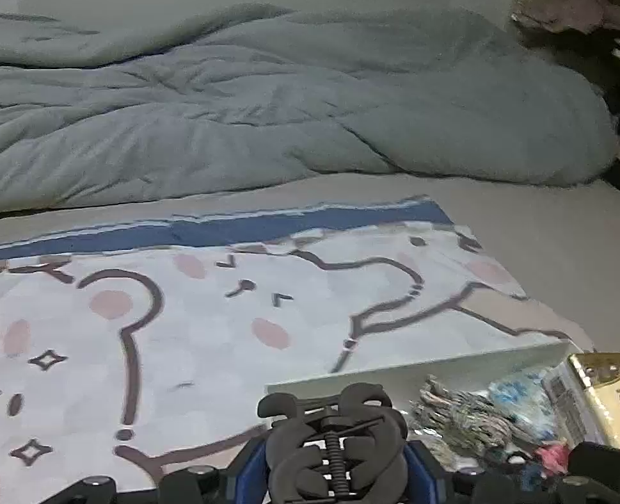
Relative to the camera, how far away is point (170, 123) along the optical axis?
714 millimetres

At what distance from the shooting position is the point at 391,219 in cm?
69.7

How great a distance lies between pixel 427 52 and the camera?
42.32 inches

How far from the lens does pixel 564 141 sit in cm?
98.0

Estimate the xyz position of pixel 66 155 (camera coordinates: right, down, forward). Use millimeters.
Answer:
(-357, -156, 634)

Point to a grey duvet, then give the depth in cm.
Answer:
(209, 115), 74.9 cm

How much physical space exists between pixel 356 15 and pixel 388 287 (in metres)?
0.783

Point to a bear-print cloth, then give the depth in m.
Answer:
[81,357], 0.394 m

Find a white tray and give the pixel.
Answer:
(403, 374)

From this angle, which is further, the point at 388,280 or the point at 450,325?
the point at 388,280

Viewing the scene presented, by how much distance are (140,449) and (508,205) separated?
0.761 m

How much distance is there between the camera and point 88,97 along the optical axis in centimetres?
73.6

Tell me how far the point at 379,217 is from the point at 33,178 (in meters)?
0.513

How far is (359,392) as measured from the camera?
0.506 feet

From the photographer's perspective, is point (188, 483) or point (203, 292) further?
point (203, 292)

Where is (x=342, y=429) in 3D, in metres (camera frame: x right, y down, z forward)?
(0.009, 0.051, 0.132)

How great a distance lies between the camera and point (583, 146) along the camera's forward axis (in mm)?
993

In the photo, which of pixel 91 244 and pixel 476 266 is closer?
pixel 91 244

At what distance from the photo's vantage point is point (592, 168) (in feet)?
3.333

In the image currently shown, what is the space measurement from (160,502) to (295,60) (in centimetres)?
99.6
